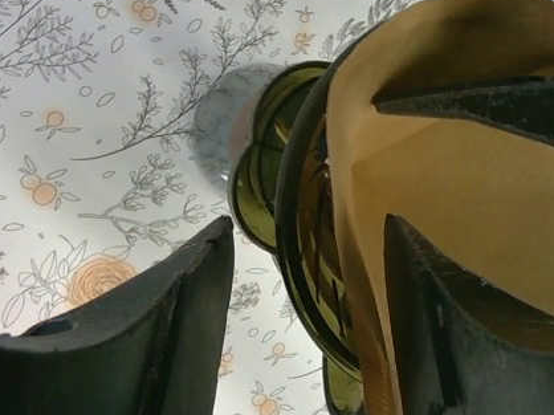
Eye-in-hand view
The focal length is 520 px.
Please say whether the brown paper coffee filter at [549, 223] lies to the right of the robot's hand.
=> Yes.
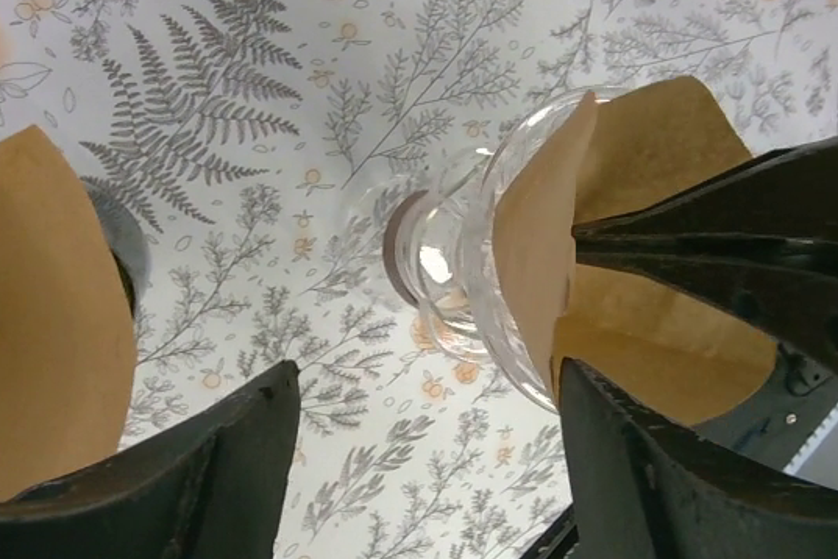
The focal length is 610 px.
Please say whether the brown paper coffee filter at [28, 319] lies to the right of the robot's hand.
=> No.
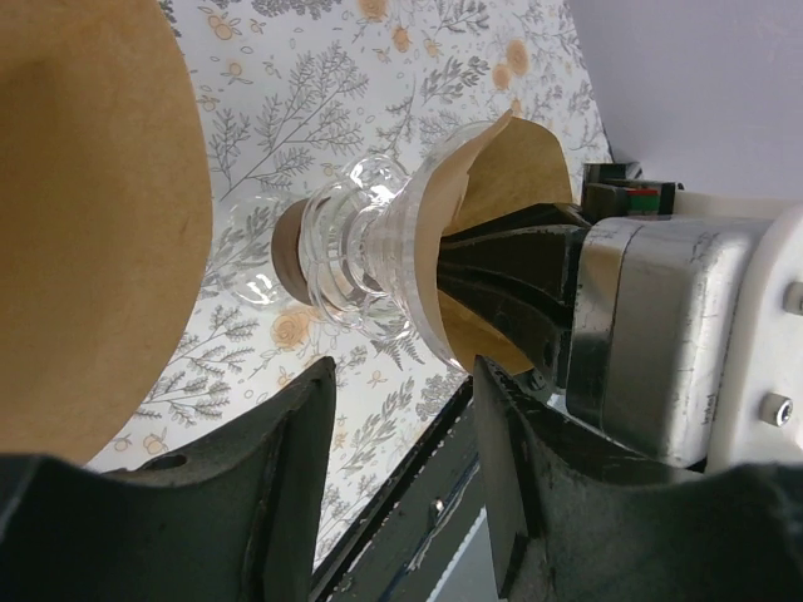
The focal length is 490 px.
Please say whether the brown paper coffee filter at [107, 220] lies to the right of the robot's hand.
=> No.
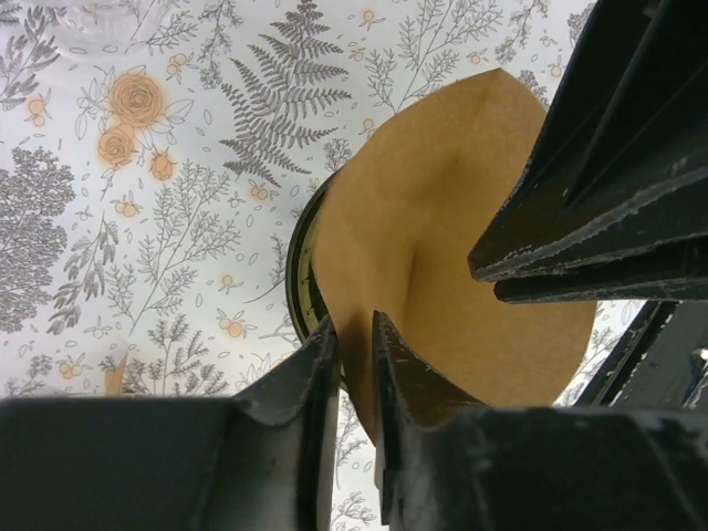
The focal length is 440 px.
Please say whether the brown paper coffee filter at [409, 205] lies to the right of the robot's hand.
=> Yes.
